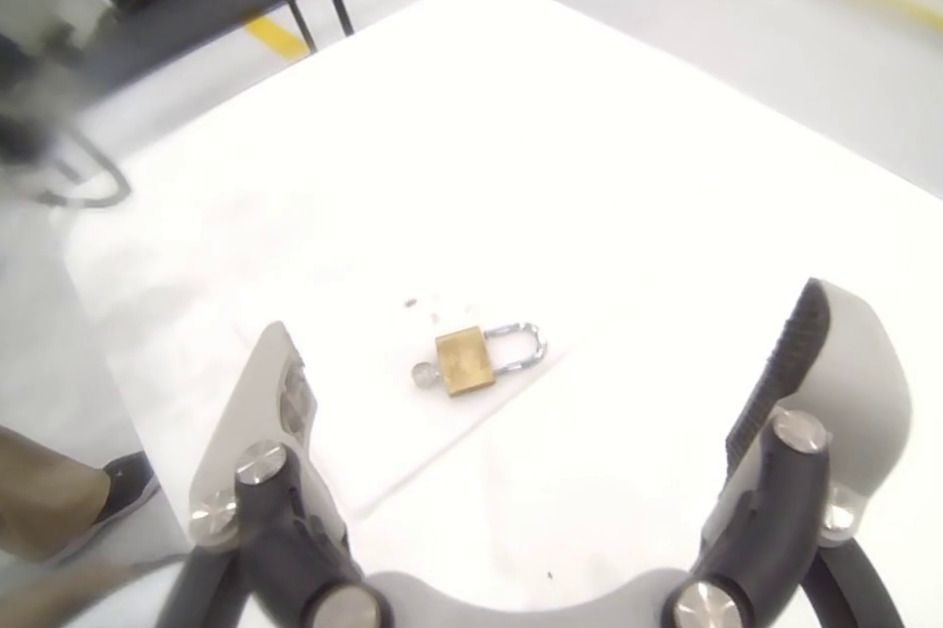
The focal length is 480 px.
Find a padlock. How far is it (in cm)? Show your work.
Location: (461, 368)
Endpoints: (412, 376), (542, 338)
Size in the image = sqrt((542 - 412)^2 + (376 - 338)^2) = 135 px
Actual size: about 9.7 cm
Depth = focal length * actual size / size in the image = 480 * 9.7 / 135 = 34.5 cm
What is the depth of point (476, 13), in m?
0.58
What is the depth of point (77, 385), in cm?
101.7
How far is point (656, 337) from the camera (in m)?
0.35
